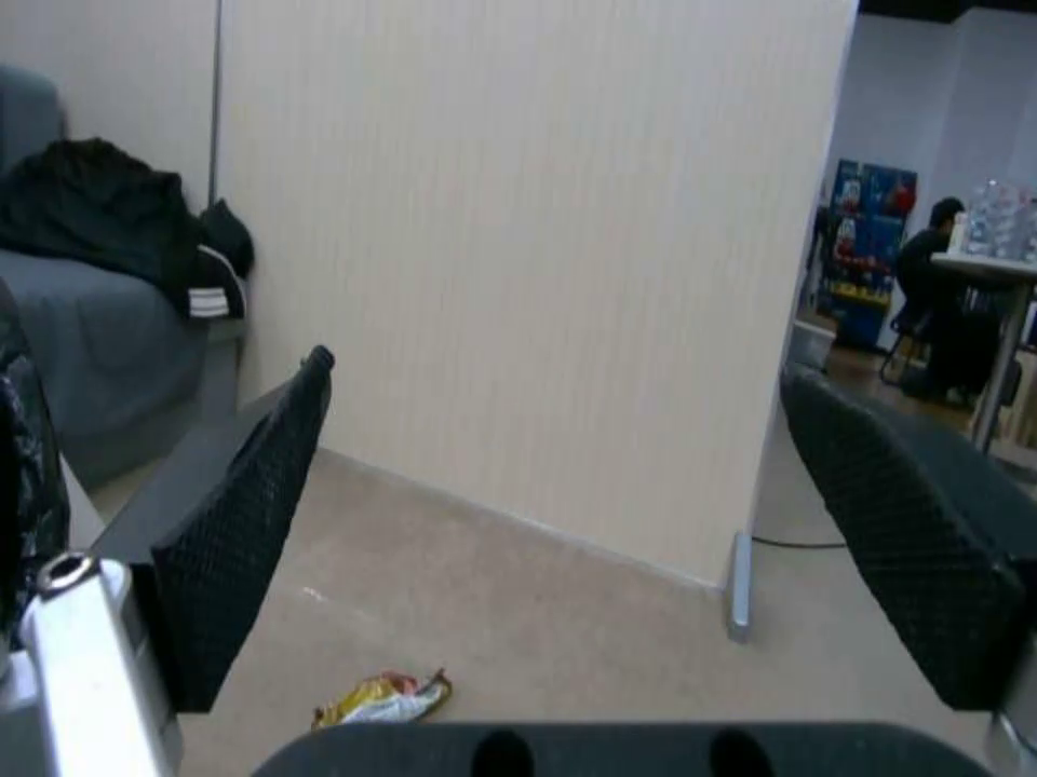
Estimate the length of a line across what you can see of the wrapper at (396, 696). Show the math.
Physical span ≈ 15.5 cm
Edge pixels: (334, 702), (452, 692)
Span in pixels = √((452 − 334)² + (702 − 692)²) = 118 px
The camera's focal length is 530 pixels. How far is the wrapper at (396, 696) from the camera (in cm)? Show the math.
Distance = focal length × physical span ÷ span in pixels = 530 × 15.5 ÷ 118 = 69.6 cm
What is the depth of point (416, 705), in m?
0.677
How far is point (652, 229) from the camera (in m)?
1.055
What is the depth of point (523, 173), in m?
1.096
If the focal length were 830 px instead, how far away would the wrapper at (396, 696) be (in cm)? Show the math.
Distance = focal length × physical span ÷ span in pixels = 830 × 15.5 ÷ 118 = 109.0 cm
